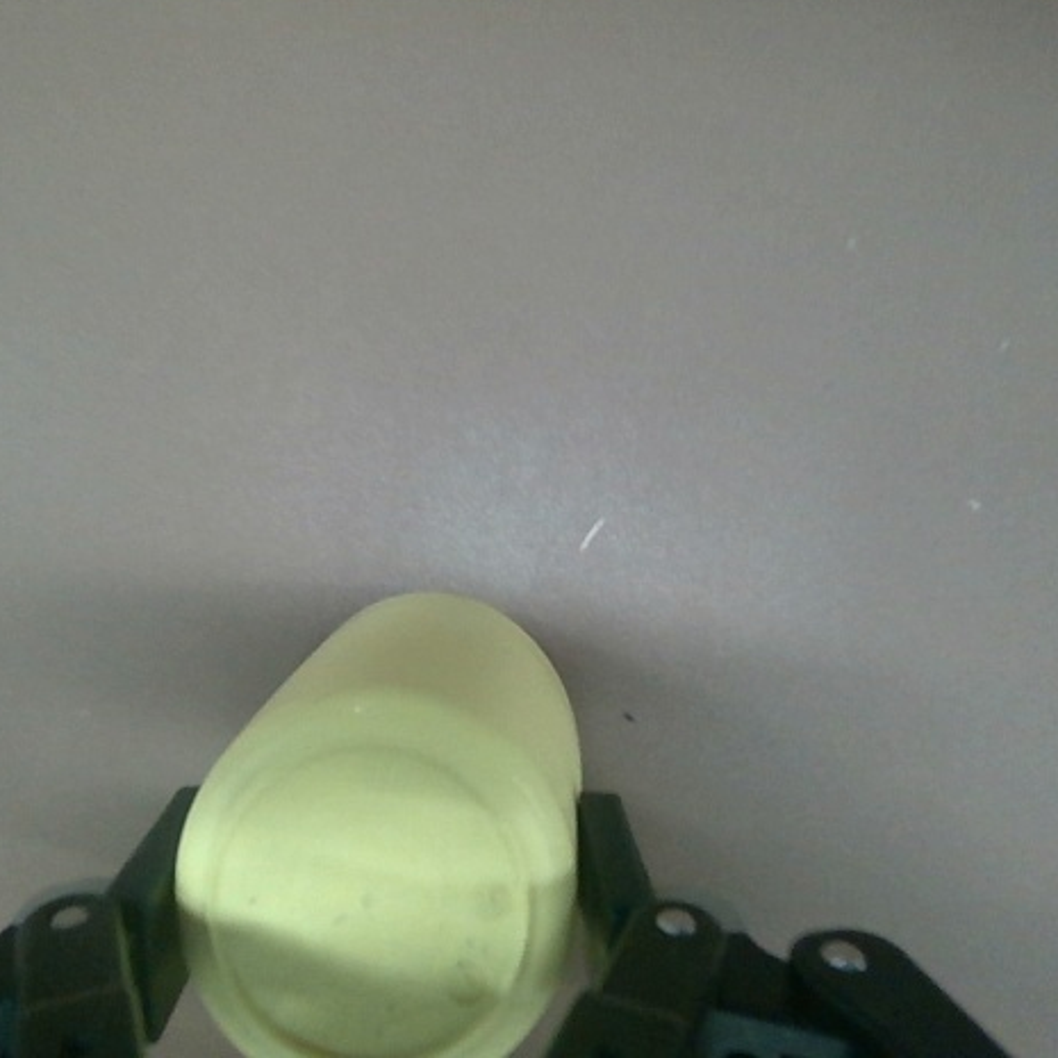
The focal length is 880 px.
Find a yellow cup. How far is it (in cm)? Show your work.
Location: (374, 877)
Edge pixels: (185, 825), (574, 825)
Apparent size = 574 - 185 = 389 px
True size ≈ 5.6 cm
Depth = focal length * true size / apparent size = 880 * 5.6 / 389 = 12.7 cm
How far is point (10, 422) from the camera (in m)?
0.230
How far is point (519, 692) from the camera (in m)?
0.168
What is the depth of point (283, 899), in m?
0.124
